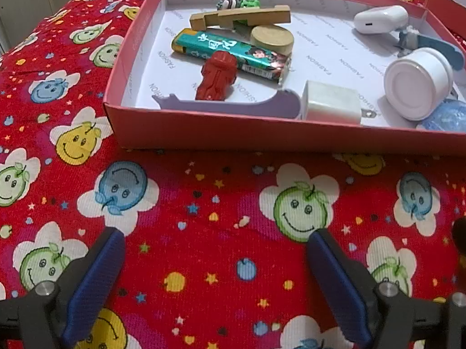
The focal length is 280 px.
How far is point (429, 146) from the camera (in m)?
0.121
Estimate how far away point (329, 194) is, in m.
0.126
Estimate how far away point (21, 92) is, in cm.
16.8
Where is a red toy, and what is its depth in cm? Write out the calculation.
Location: (219, 69)
Endpoints: (201, 73), (234, 80)
Size in pixels = √((234 - 201)² + (80 - 73)²) = 34 px
Physical size ≈ 1.9 cm
Depth = focal length × physical size / size in pixels = 280 × 1.9 / 34 = 15.6 cm
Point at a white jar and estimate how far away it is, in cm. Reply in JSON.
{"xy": [418, 80], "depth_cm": 12.9}
